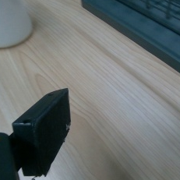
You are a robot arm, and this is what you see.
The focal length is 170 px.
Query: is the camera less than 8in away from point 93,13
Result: no
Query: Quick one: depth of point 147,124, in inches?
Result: 6in from the camera.
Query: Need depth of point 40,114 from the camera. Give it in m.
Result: 0.07m or so.
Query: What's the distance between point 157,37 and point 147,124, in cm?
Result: That's roughly 11cm.
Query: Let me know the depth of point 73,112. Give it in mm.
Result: It's 168mm away.
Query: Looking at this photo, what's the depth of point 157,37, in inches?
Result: Close to 7in.
